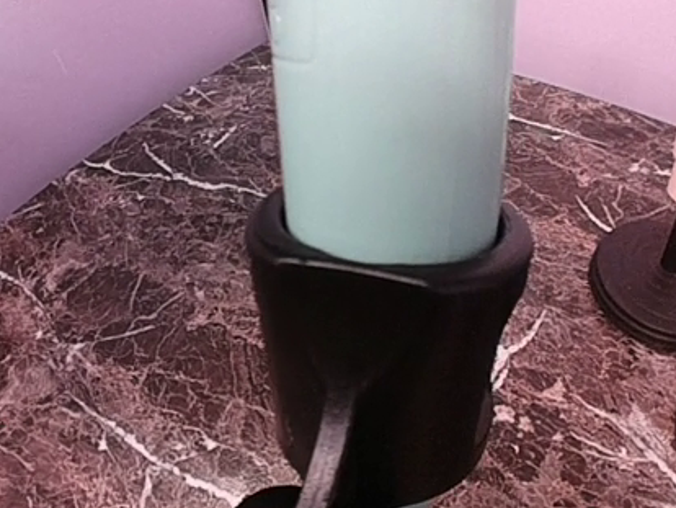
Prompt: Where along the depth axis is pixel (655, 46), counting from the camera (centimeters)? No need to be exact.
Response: 47 centimeters.

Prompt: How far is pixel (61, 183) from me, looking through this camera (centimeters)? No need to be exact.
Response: 53 centimeters.

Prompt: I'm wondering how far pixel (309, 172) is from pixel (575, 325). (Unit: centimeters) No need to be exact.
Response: 31 centimeters.

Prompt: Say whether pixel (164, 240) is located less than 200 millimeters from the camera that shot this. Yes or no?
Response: No.

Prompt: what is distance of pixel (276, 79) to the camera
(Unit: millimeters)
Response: 69 millimeters.

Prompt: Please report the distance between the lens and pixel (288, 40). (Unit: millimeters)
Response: 63 millimeters.

